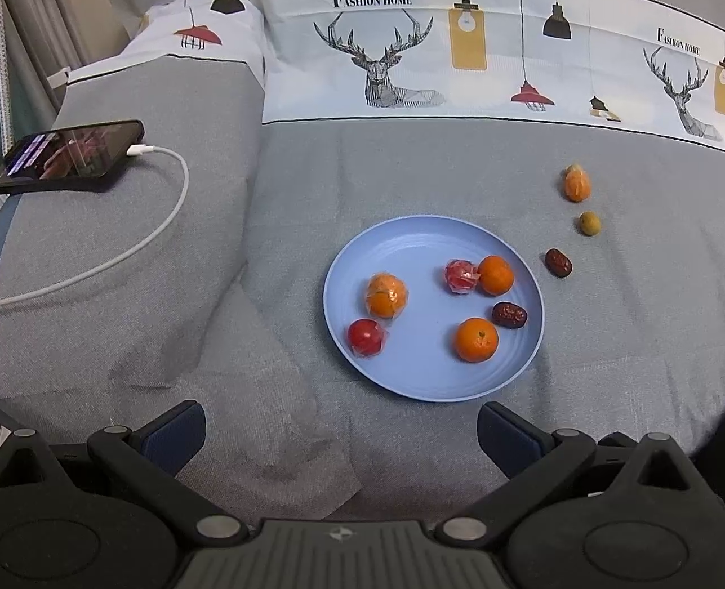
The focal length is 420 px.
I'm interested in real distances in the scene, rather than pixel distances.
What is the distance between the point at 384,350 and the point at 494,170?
0.974 feet

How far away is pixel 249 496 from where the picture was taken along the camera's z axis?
23.6cm

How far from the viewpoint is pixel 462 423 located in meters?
0.325

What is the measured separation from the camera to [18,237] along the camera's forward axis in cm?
23.4

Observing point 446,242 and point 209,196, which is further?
point 446,242

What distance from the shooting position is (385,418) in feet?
1.080

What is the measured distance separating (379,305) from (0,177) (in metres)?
0.373

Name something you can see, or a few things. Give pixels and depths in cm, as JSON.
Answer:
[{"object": "bedspread", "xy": [666, 277], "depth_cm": 40.1}, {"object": "plate", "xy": [356, 260], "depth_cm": 40.4}]

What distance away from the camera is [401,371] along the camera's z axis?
347 millimetres

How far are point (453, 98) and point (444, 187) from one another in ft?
0.726

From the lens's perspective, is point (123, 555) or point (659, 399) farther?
point (659, 399)

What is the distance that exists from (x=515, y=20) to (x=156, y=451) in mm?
763

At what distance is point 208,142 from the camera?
35.7 cm

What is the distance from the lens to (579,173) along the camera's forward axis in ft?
1.516

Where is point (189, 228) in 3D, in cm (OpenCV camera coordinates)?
(-13.0, -5.1, 29.7)

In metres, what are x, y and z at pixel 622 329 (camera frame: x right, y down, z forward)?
(0.264, 0.034, 0.366)

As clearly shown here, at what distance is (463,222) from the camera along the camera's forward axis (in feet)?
1.368

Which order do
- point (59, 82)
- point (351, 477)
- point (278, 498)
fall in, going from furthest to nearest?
point (59, 82), point (351, 477), point (278, 498)
